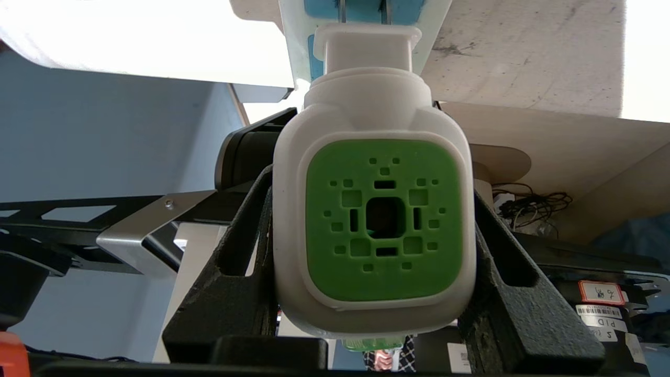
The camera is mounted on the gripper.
Is it the case that the spot at pixel column 71, row 58 lies farther from the camera than the spot at pixel column 446, row 176? Format: JSON -> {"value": true}
Tell me how far into the scene the spot at pixel column 350, row 254 sits, measured from the camera. (in centimeters) Format: JSON -> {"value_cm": 8.7}
What's the camera's distance to the spot at pixel column 373, row 162 (centimeters)? Format: JSON -> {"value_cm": 9.0}
Along the viewing direction, how far away is the spot at pixel column 38, row 218 (centimeters)? Format: JSON -> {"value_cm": 36.8}
Find the distance between the spot at pixel column 327, row 264 and the camera. (in centimeters) Format: JSON -> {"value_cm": 8.7}
Give the depth of the spot at pixel column 337, row 275 relative to the camera. (in centimeters) Format: JSON -> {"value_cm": 8.6}
Q: distance between the spot at pixel column 350, row 254 and the spot at pixel column 71, row 58 (centimeters)? Format: JSON -> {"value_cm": 22.7}
